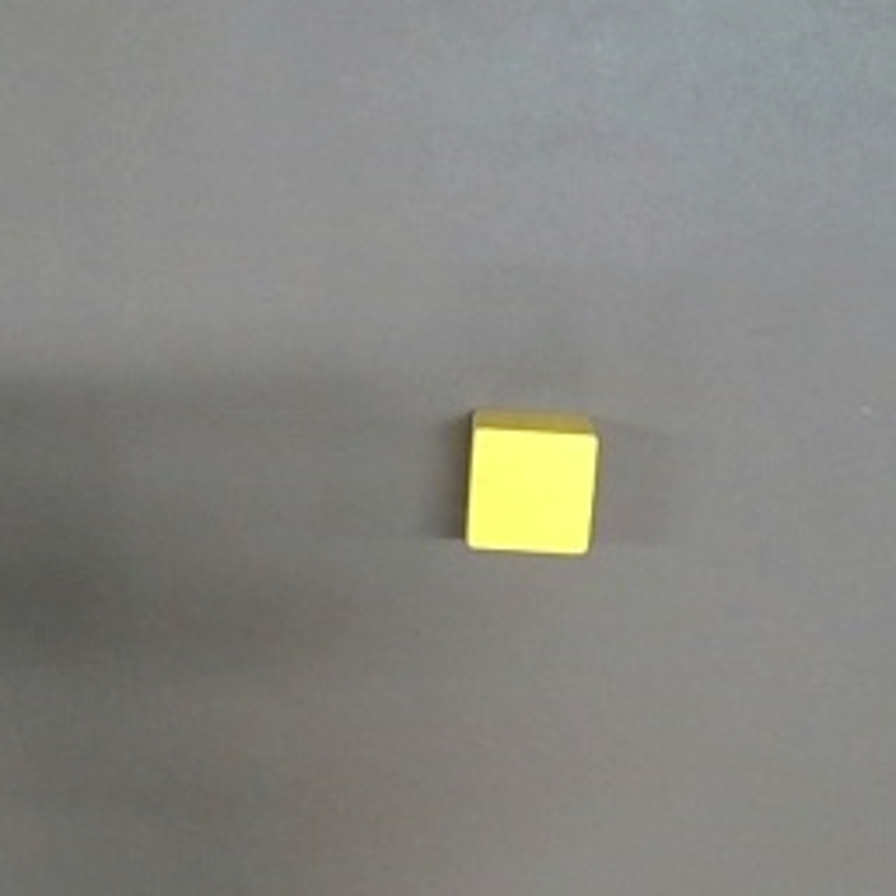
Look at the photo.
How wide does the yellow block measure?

About 4.9 centimeters across.

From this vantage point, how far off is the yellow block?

Its depth is about 54.0 centimeters.

